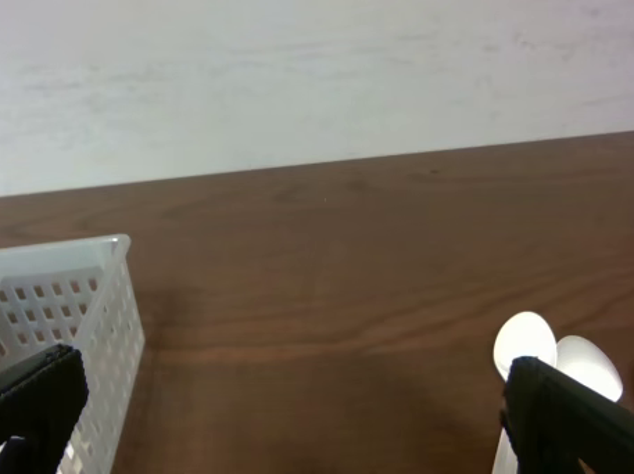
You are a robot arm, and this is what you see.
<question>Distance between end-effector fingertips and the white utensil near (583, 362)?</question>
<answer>Around 27.2 centimetres.</answer>
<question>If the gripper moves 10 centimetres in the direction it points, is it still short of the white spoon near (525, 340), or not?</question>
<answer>Yep.</answer>
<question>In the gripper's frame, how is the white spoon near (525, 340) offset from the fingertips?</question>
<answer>Right 15.5 centimetres; down 12.5 centimetres; forward 16.9 centimetres.</answer>
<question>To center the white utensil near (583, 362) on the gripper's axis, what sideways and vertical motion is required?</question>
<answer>Right 18.6 centimetres; down 12.8 centimetres.</answer>
